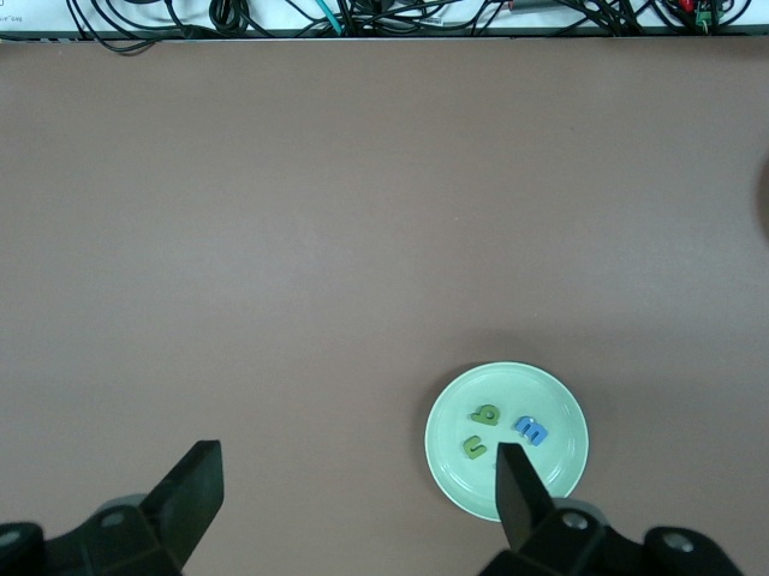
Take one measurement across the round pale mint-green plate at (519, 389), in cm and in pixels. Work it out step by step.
Physical span: about 20.0 cm
Edge pixels: (429, 464), (581, 410)
Apparent span = sqrt((581 - 429)^2 + (464 - 410)^2) = 161 px
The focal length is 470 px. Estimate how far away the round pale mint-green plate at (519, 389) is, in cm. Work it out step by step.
Distance = focal length * physical span / apparent span = 470 * 20.0 / 161 = 58.4 cm
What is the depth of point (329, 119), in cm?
61.8
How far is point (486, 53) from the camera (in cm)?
61.0
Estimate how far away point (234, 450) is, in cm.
62.0
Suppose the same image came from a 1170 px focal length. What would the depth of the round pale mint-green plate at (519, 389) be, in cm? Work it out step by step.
Distance = focal length * physical span / apparent span = 1170 * 20.0 / 161 = 145.3 cm
